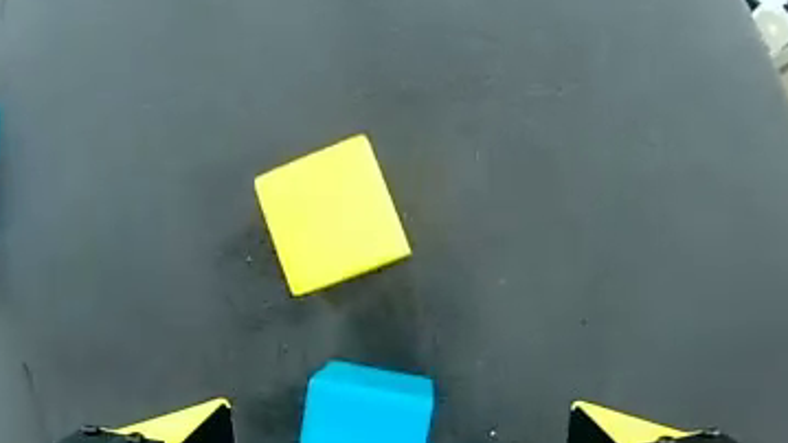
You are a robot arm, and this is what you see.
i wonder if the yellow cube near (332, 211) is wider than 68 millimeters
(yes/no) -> No.
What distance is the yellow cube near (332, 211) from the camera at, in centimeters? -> 10.6
